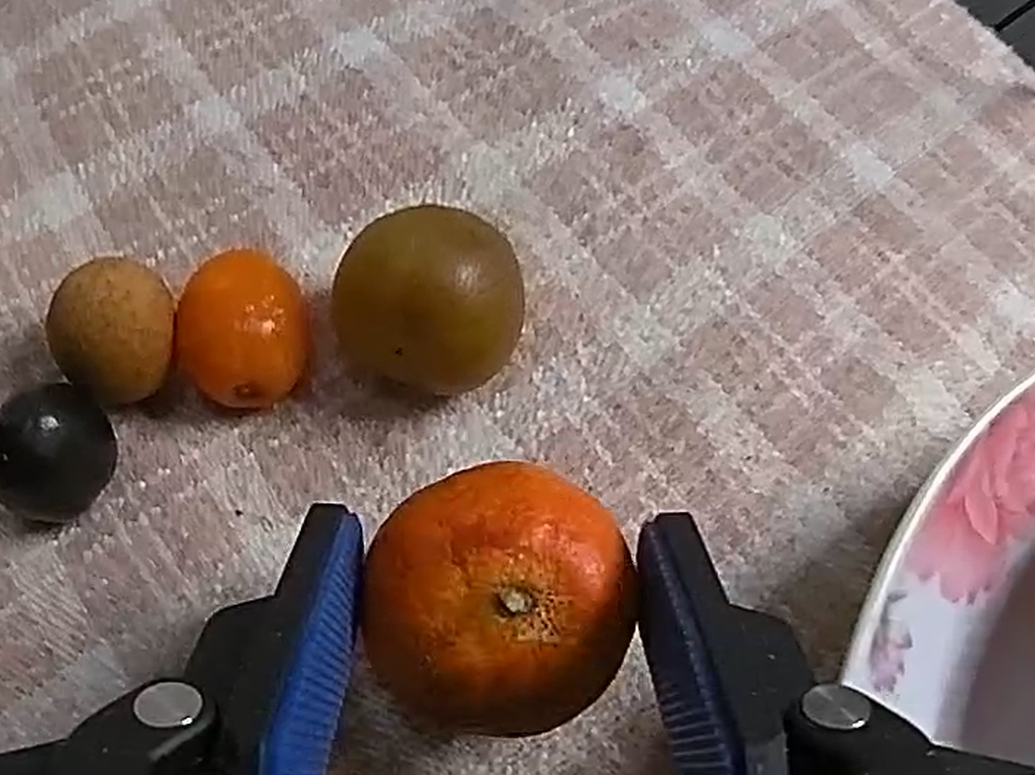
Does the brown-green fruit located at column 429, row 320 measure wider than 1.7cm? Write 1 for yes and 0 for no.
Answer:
1
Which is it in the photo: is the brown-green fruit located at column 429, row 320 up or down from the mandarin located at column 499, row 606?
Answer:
Up.
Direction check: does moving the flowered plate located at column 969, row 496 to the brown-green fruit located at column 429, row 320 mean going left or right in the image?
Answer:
Left.
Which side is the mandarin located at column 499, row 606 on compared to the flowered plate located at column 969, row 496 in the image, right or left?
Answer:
Left.
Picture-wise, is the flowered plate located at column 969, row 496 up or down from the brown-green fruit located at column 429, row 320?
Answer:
Down.
